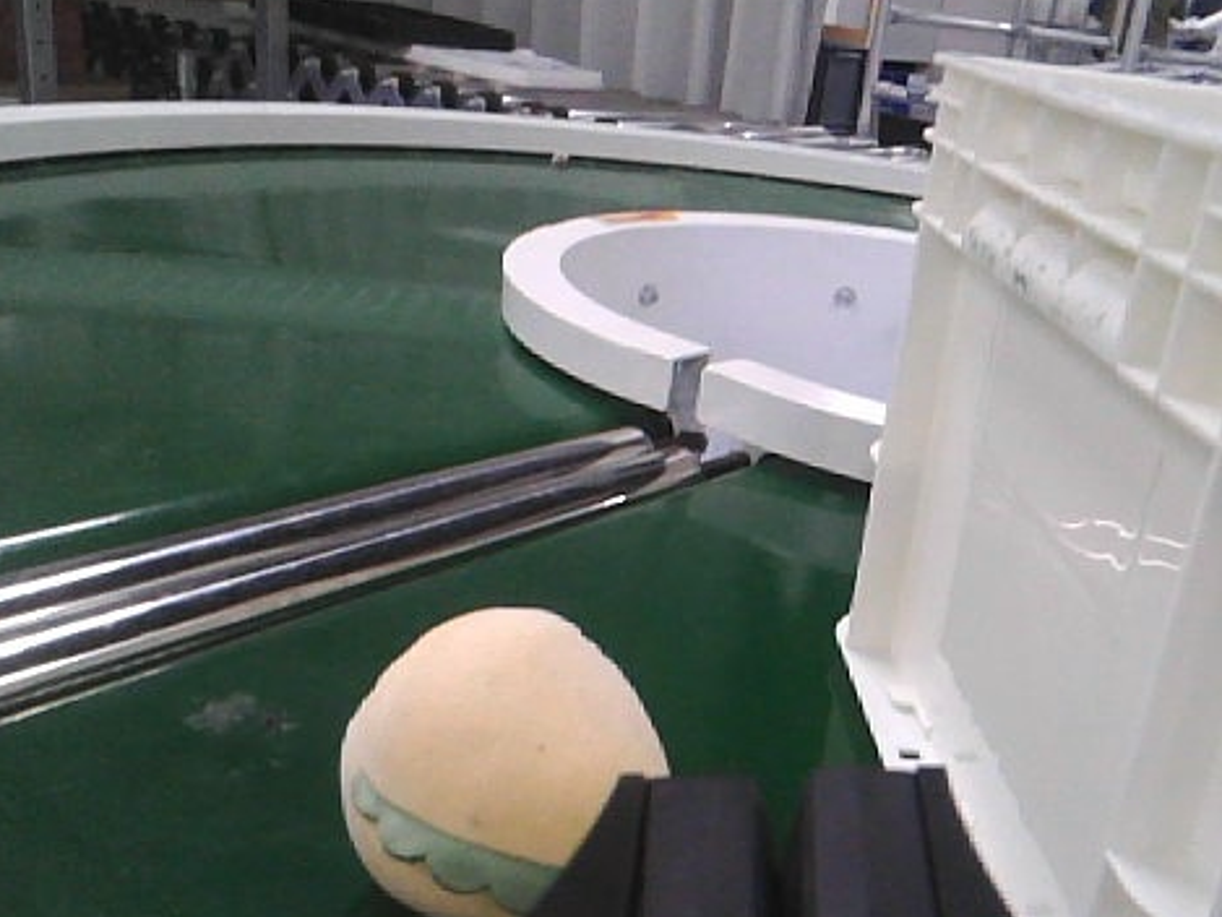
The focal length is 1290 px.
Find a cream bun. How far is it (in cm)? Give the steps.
Location: (496, 764)
Endpoints: (374, 876), (598, 647)
Size in the image = √((598 - 374)² + (876 - 647)²) = 320 px
Real size ≈ 7.6 cm
Depth = focal length · real size / size in the image = 1290 · 7.6 / 320 = 30.6 cm
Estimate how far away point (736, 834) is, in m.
0.097
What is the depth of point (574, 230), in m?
1.008
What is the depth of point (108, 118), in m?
1.276
